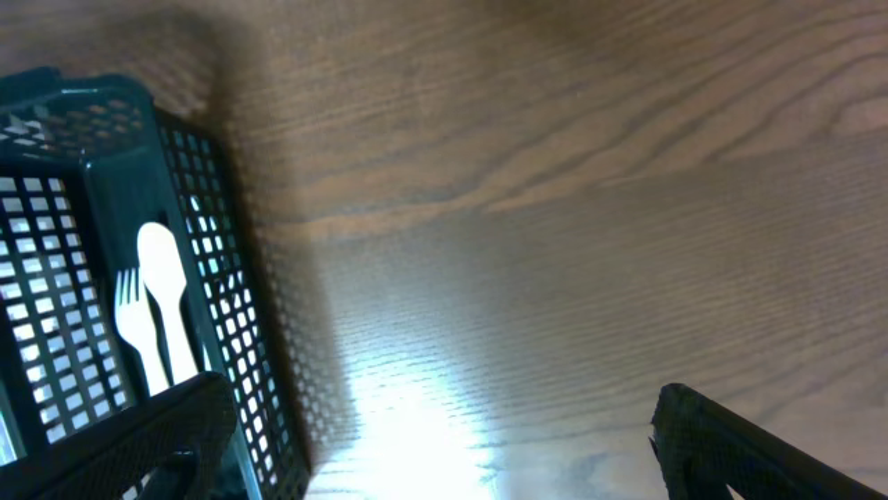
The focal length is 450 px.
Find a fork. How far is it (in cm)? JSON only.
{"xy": [133, 321], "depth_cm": 30.9}
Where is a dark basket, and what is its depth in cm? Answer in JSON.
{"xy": [108, 167], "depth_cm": 30.7}
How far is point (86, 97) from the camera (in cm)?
22.4
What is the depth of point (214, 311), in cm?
24.7
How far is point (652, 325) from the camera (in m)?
0.30
